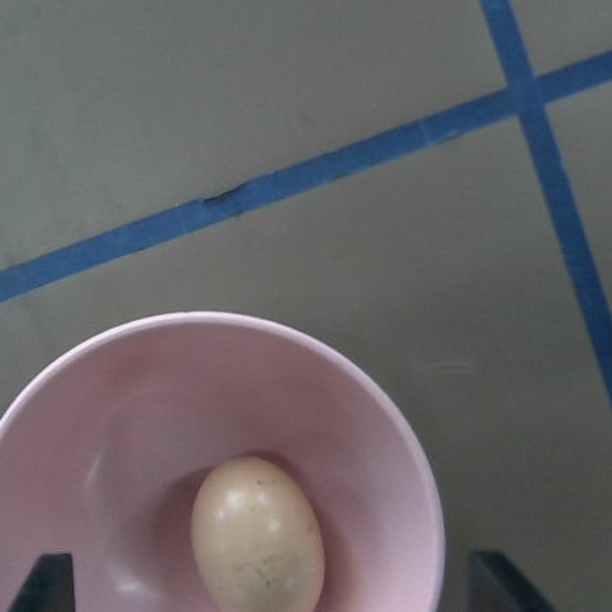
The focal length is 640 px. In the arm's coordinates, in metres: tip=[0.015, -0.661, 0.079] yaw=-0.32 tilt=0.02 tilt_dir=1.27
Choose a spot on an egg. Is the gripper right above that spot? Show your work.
Egg: at (258, 545)
Where the gripper would land: (256, 510)
Error right in the image ≈ 0.000 m
Error up in the image ≈ -0.009 m
Image right, in the arm's axes = (cos(yaw), sin(yaw)) = (cos(-0.32), sin(-0.32)) = (0.949, -0.315)
Image up, in the arm's axes = (-sin(yaw), cos(yaw)) = (0.315, 0.949)
Move = error right × image right + error up × image up = 0.000 × (0.949, -0.315) + (-0.009) × (0.315, 0.949) = (-0.003, -0.009) m
Target = tip + move = (0.015, -0.661) + (-0.003, -0.009) = (0.012, -0.670) m
Length of the move = √((-0.003)² + (-0.009)²) = 0.009 m
Lined up (within 0.02 m)? 0.009 < 0.02, so yes
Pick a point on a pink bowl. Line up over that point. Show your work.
Pink bowl: at (96, 459)
Where the gripper would land: (256, 510)
Error right in the image ≈ -0.054 m
Error up in the image ≈ 0.010 m
Image right, in the arm's axes = (cos(yaw), sin(yaw)) = (cos(-0.32), sin(-0.32)) = (0.949, -0.315)
Image up, in the arm's axes = (-sin(yaw), cos(yaw)) = (0.315, 0.949)
Move = error right × image right + error up × image up = -0.054 × (0.949, -0.315) + 0.010 × (0.315, 0.949) = (-0.048, 0.027) m
Target = tip + move = (0.015, -0.661) + (-0.048, 0.027) = (-0.033, -0.634) m
Length of the move = √((-0.048)² + 0.027²) = 0.055 m
Lined up before moving (within 0.02 m)? 0.055 ≥ 0.02, so no
